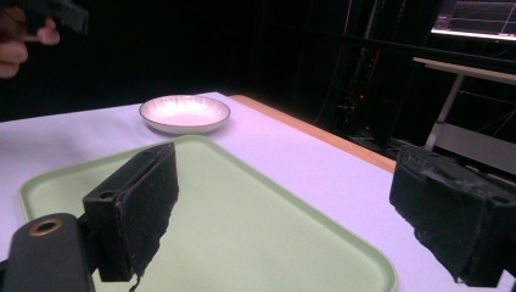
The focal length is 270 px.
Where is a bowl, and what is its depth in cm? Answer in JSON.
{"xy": [174, 113], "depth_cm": 59.3}
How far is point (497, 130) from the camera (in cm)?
186.2
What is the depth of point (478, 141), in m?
1.458
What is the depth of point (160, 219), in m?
0.087
